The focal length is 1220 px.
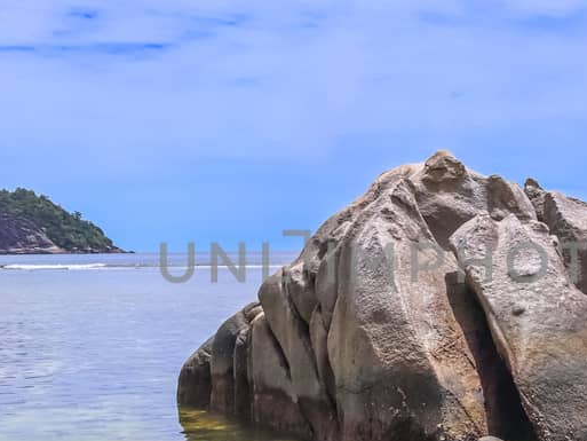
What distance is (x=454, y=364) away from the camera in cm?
1233

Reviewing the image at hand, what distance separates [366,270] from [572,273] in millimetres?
5608

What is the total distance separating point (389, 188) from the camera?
15.2 meters

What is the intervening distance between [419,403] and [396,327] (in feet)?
2.71

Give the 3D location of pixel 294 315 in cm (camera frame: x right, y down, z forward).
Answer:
(3, 119, 1531)

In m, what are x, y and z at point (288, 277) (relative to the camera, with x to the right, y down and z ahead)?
(-0.04, 0.72, 15.40)

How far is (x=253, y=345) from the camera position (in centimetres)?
1712

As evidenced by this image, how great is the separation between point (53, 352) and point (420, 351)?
17.8 metres

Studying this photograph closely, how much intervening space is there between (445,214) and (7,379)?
10227 mm

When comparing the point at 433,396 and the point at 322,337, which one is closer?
the point at 433,396

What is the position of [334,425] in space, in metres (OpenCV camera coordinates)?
(0.48, 2.36, 14.00)

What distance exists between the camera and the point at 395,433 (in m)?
12.0

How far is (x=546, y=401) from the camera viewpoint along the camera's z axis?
12.0 meters

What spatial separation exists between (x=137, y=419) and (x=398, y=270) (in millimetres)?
6407

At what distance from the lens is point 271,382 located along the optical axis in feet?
53.8

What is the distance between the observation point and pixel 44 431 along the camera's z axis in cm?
1660

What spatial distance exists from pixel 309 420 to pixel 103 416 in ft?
13.7

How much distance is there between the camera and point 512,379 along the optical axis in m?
12.5

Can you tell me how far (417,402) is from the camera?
11983 mm
